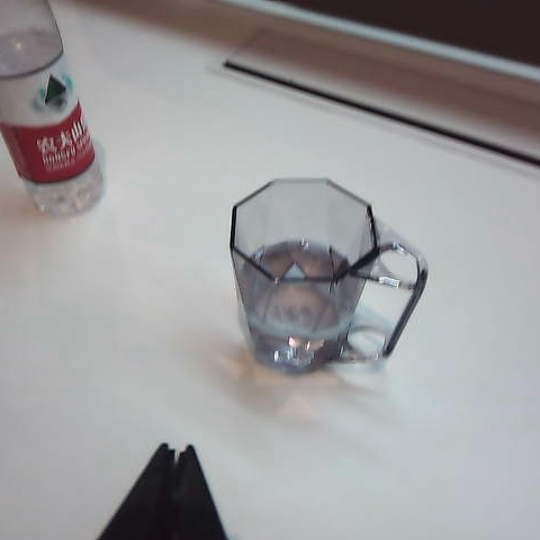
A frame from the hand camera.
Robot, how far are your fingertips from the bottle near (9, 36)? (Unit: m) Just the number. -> 0.331
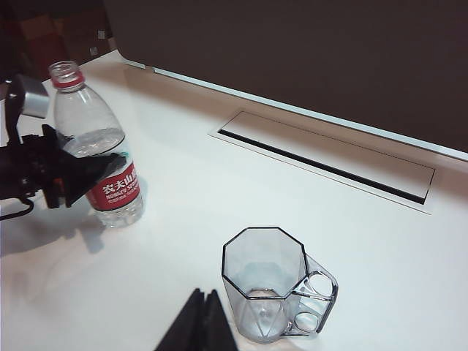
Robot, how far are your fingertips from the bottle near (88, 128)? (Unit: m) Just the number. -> 0.324
